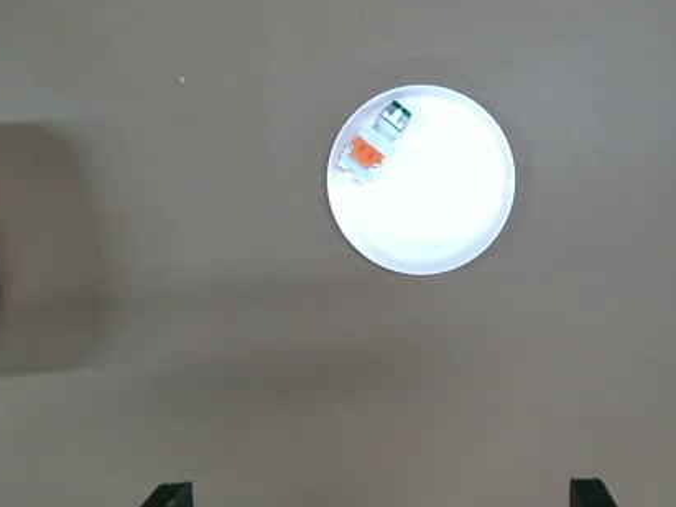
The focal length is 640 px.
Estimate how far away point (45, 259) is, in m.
0.651
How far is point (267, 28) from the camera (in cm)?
62.3
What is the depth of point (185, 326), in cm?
66.0
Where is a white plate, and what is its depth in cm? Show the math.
Pixel: (430, 213)
Endpoints: (421, 86), (421, 274)
Size in the image = 274 − 86 = 188 px
Actual size ≈ 18.4 cm
Distance from the camera = focal length × actual size / size in the image = 640 × 18.4 / 188 = 62.6 cm
